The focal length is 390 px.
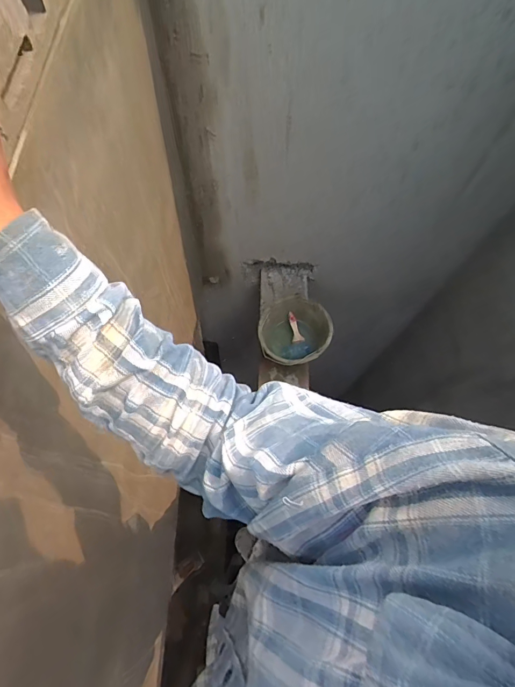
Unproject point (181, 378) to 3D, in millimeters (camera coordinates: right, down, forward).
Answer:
(-56, 25, 286)

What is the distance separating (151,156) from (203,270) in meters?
0.878

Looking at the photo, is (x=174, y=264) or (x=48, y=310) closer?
(x=48, y=310)

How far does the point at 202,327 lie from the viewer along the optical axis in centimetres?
195.5

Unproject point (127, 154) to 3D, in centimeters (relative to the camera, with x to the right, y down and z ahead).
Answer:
(-23.7, -34.6, 71.2)

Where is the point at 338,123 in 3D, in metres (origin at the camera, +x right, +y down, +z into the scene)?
(0.219, -0.592, 1.048)

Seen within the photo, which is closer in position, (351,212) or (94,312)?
(94,312)

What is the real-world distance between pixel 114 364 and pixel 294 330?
1.340 m

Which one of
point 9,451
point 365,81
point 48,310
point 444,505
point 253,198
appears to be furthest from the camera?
point 253,198

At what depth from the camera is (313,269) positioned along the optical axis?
5.667ft

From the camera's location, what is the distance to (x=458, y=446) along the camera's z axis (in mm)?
192

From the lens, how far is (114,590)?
2.293 feet

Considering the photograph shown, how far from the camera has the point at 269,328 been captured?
4.952 feet

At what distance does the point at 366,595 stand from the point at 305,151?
117.4 centimetres

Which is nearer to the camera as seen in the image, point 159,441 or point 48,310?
point 48,310

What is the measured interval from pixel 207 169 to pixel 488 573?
121.6 cm

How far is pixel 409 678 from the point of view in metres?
0.137

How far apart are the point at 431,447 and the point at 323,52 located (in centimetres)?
101.0

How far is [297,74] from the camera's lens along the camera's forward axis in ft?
3.029

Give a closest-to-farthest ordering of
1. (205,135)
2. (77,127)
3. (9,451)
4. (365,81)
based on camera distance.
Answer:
(9,451) < (77,127) < (365,81) < (205,135)

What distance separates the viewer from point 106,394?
273mm

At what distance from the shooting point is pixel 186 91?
3.141 feet

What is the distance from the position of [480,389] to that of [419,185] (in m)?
0.757
